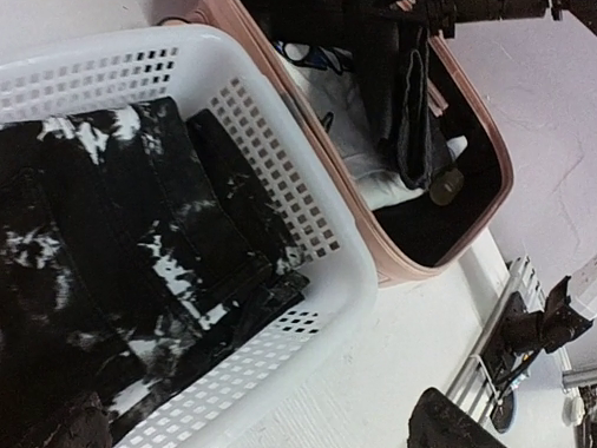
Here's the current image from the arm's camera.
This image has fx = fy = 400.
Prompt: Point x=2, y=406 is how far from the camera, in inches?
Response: 6.6 inches

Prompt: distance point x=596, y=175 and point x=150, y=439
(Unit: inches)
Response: 28.9 inches

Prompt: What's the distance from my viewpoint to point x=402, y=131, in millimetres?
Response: 426 millimetres

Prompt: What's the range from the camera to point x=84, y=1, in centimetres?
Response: 35.1 centimetres

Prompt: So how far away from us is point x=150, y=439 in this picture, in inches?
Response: 7.4 inches

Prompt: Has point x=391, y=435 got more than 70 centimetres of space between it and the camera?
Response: no

